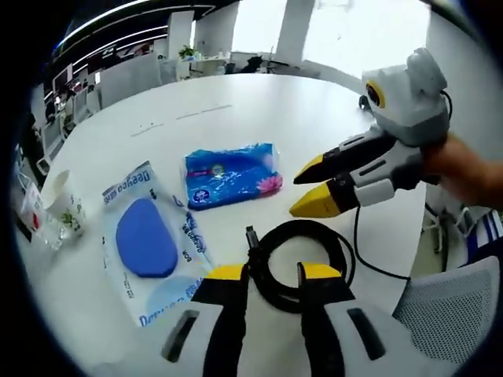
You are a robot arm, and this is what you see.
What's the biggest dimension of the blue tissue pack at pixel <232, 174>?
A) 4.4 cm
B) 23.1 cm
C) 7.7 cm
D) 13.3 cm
D) 13.3 cm
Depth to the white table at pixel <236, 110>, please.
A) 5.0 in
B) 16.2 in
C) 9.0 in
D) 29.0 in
B) 16.2 in
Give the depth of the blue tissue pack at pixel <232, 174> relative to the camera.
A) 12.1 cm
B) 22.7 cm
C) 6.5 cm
B) 22.7 cm
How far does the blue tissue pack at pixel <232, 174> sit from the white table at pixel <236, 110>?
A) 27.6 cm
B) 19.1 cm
A) 27.6 cm
